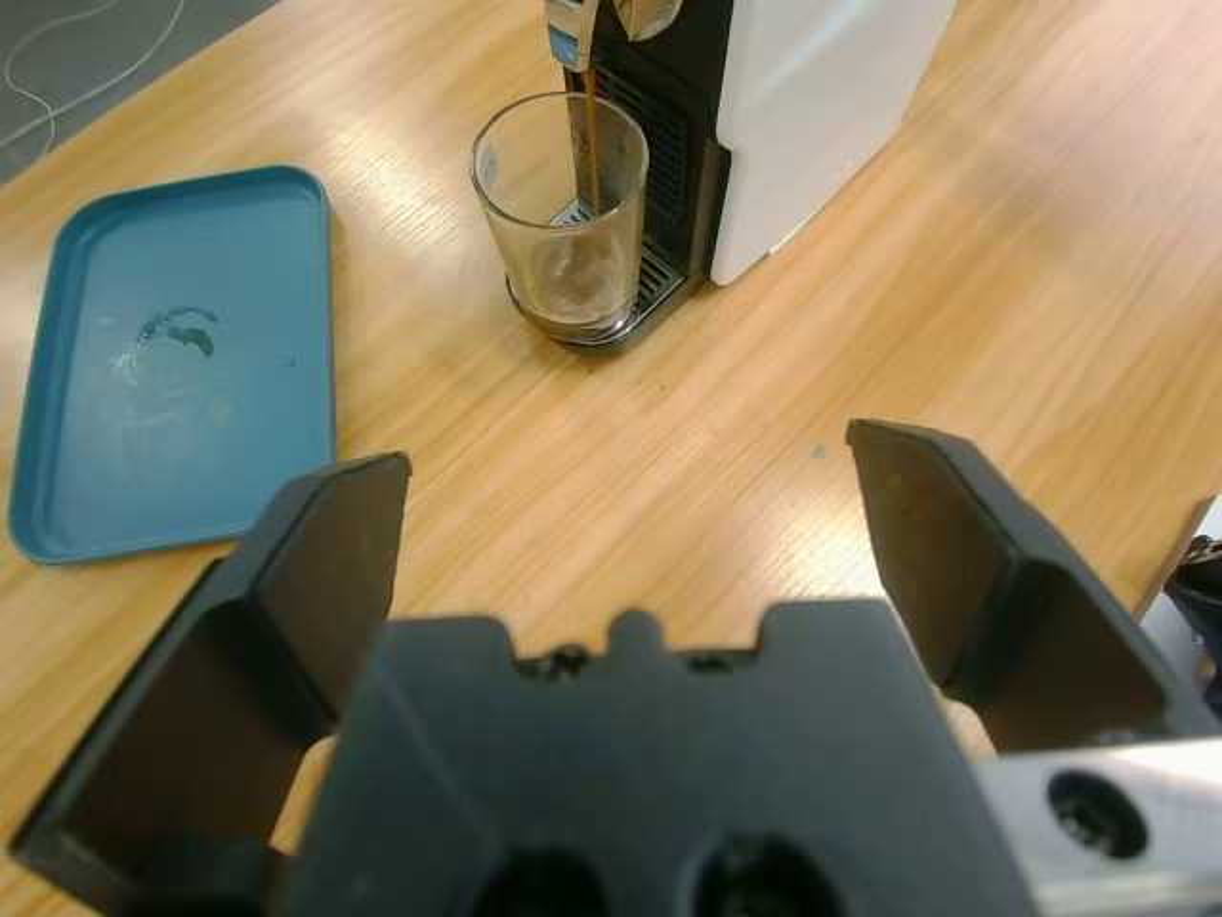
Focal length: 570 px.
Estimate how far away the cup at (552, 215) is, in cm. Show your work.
Real size ≈ 6.7 cm
Edges: (484, 210), (642, 223)
Apparent size = sqrt((642 - 484)^2 + (223 - 210)^2) = 159 px
Depth = focal length * real size / apparent size = 570 * 6.7 / 159 = 24.0 cm
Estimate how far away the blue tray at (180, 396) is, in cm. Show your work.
Real size ≈ 17.0 cm
Edges: (30, 368), (330, 360)
Apparent size = sqrt((330 - 30)^2 + (368 - 360)^2) = 300 px
Depth = focal length * real size / apparent size = 570 * 17.0 / 300 = 32.3 cm
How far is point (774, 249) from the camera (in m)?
0.344
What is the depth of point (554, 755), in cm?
4.6
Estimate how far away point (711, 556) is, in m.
0.290
